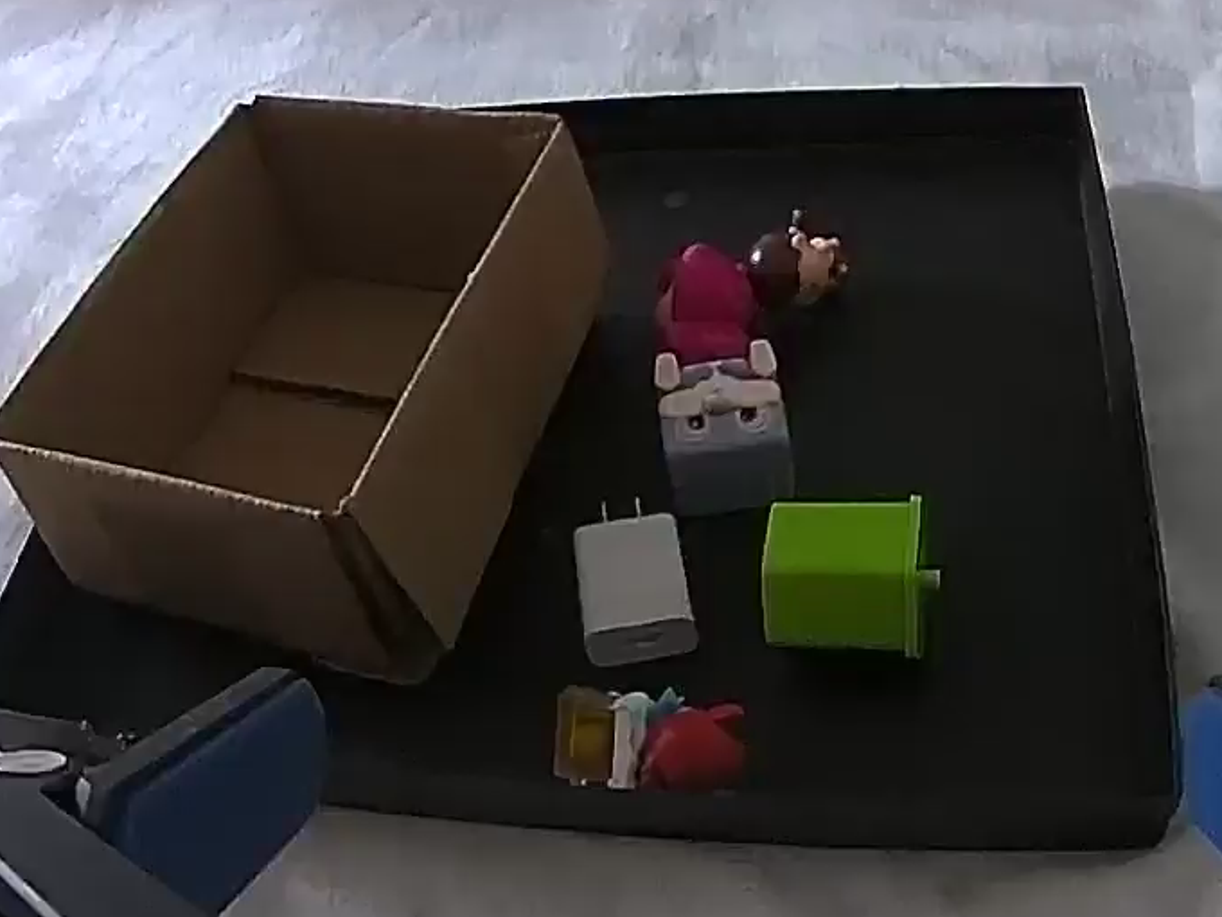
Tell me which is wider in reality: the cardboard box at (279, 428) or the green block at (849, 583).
cardboard box
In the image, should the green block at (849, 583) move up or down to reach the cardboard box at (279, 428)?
up
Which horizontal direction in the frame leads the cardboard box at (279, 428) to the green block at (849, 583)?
right
